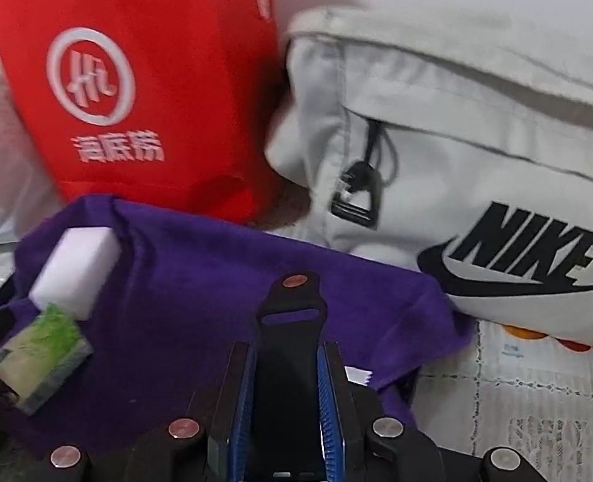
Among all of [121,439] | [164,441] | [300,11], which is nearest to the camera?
[164,441]

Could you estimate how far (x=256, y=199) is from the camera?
30.9 centimetres

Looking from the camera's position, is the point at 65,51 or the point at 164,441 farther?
the point at 65,51

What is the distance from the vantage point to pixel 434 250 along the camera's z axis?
0.720 ft

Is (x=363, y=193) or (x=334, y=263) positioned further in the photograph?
(x=334, y=263)

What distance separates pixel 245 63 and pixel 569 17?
0.288 m

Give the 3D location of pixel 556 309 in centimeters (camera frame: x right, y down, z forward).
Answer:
(16.8, 4.2, 20.6)

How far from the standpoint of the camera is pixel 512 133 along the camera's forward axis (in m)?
0.179

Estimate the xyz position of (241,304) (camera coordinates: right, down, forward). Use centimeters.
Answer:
(-4.0, 4.6, 27.6)

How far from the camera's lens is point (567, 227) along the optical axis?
0.586ft

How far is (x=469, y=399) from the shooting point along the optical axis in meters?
0.209

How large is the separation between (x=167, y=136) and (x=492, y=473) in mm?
281

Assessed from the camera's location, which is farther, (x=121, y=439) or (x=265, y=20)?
(x=265, y=20)

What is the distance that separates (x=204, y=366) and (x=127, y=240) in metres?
0.151

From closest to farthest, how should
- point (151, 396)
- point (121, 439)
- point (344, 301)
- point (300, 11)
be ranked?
1. point (121, 439)
2. point (151, 396)
3. point (344, 301)
4. point (300, 11)

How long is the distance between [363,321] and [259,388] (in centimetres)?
14.7

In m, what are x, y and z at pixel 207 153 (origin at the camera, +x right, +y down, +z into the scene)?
(-0.066, -0.065, 0.279)

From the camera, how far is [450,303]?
0.240 metres

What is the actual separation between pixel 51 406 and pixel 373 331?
0.231 meters

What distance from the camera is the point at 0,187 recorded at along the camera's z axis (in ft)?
1.033

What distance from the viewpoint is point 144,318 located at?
27.1 centimetres

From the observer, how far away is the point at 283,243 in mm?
273

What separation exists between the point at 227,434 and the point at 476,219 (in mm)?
175
